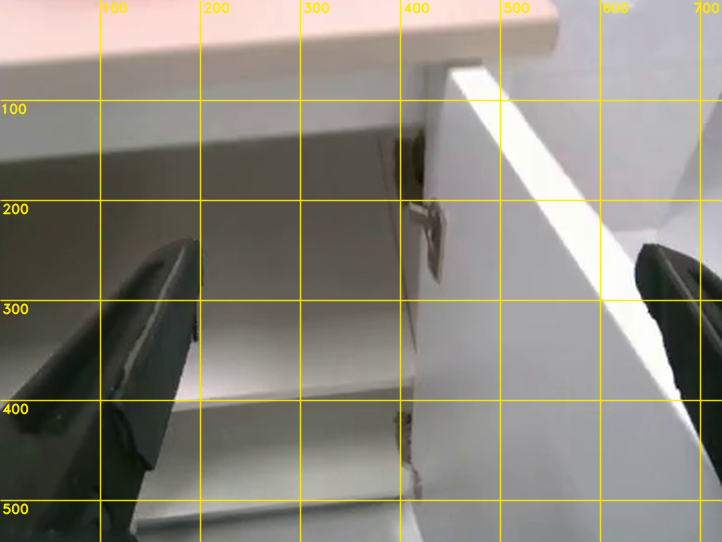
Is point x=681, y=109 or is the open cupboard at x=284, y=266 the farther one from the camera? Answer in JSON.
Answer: {"value": "point x=681, y=109"}
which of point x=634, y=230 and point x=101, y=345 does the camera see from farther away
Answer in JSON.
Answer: {"value": "point x=634, y=230"}
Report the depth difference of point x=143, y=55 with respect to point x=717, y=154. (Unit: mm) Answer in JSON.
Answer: {"value_mm": -1104}
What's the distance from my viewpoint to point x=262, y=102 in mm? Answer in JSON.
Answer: {"value_mm": 321}
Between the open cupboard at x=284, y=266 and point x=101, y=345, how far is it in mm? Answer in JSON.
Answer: {"value_mm": 588}
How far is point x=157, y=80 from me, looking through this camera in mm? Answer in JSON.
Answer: {"value_mm": 294}
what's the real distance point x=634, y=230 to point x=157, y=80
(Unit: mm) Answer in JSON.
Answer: {"value_mm": 1236}
